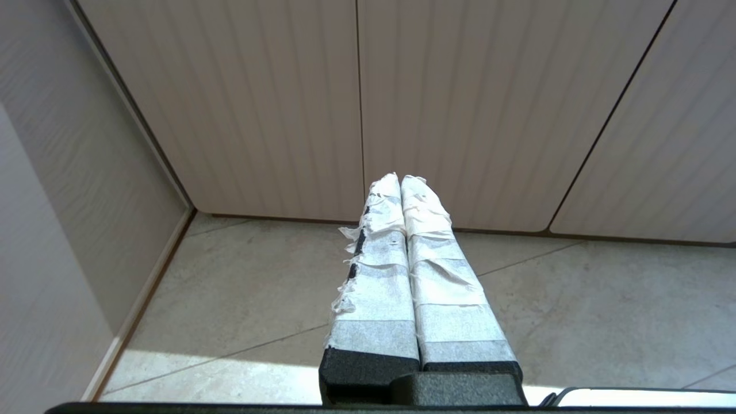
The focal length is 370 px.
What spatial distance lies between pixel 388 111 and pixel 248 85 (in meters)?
0.246

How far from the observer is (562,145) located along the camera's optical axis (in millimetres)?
683

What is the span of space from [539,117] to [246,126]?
0.530 m

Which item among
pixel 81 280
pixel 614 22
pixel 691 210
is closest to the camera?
pixel 614 22

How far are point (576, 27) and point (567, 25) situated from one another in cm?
1.4

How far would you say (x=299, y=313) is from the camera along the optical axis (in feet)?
2.655

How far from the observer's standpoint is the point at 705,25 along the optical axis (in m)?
0.509

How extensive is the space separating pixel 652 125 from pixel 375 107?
1.551 ft

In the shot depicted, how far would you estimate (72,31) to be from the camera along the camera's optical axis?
2.000ft

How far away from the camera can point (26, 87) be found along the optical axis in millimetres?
544

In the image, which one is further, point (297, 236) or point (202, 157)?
point (297, 236)

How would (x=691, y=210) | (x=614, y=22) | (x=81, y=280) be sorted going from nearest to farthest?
1. (x=614, y=22)
2. (x=81, y=280)
3. (x=691, y=210)

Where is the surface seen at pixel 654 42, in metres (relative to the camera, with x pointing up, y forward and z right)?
(0.242, 0.530, 0.404)

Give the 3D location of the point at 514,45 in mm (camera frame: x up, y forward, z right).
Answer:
(246, 551, 212)

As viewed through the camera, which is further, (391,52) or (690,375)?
(690,375)

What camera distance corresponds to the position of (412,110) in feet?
2.146

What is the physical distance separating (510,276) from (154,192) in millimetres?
833

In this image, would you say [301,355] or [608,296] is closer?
[301,355]

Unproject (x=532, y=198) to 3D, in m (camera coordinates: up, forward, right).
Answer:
(0.031, 0.798, 0.345)

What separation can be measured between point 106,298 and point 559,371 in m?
0.888

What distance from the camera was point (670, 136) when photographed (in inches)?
25.56

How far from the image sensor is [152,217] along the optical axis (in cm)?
84.0

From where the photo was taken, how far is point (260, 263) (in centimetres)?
89.7
